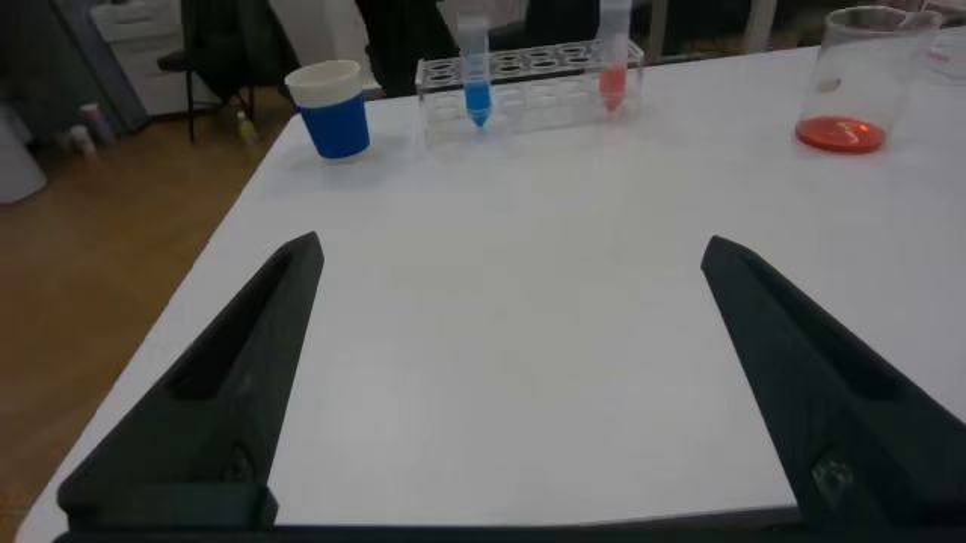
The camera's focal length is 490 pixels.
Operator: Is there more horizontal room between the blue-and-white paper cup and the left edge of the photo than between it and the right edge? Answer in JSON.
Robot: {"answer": "no"}
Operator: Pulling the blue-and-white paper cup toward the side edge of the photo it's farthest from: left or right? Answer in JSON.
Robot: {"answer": "right"}
